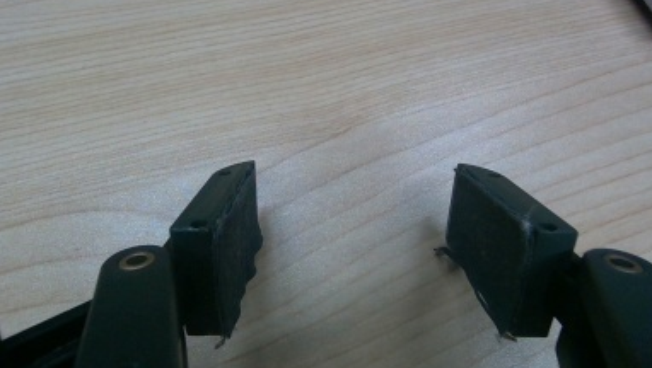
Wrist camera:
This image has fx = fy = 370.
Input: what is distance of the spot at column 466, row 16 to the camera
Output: ~14.6 cm
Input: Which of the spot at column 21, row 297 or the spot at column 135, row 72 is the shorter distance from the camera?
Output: The spot at column 21, row 297
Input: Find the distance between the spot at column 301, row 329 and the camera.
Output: ~9.5 cm
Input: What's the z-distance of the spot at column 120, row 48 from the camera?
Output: ~13.4 cm
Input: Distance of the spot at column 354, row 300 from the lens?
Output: ~9.9 cm
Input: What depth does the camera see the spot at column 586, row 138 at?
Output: ~12.3 cm
